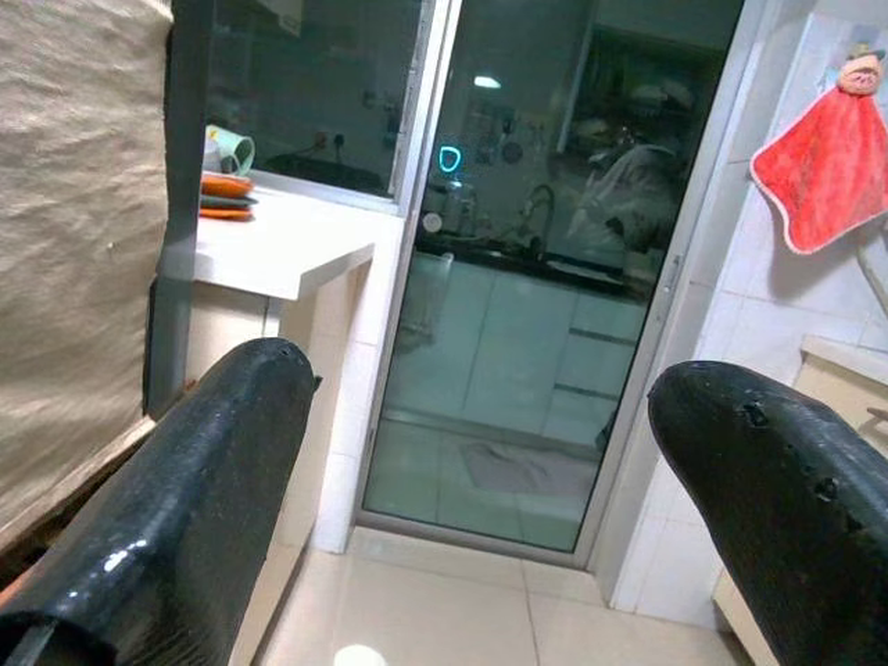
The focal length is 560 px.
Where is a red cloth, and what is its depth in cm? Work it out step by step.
Pixel: (827, 161)
Opposite edges: (810, 105), (875, 218)
Size in the image = √((875 − 810)² + (218 − 105)²) = 130 px
Physical size ≈ 21.2 cm
Depth = focal length × physical size ÷ size in the image = 560 × 21.2 ÷ 130 = 91.3 cm
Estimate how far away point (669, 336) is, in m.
1.103
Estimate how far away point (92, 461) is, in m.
0.402
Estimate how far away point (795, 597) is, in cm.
6.8
